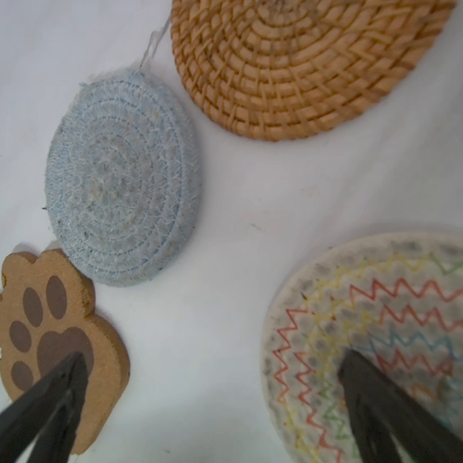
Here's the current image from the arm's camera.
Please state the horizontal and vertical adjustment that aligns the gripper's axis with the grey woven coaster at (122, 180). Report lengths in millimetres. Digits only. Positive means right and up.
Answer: (-44, 43)
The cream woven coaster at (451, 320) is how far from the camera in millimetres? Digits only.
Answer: 83
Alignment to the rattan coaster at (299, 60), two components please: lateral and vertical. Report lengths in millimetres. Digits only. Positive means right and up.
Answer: (36, 94)
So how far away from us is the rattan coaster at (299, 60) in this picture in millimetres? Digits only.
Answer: 100
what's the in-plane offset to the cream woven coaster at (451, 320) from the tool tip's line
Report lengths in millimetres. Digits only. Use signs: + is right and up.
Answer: (79, 23)
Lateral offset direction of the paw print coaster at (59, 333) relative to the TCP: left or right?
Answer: left
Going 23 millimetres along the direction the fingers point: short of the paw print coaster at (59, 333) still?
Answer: Yes.
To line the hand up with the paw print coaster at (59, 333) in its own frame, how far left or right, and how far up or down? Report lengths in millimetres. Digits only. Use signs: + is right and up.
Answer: (-94, -46)
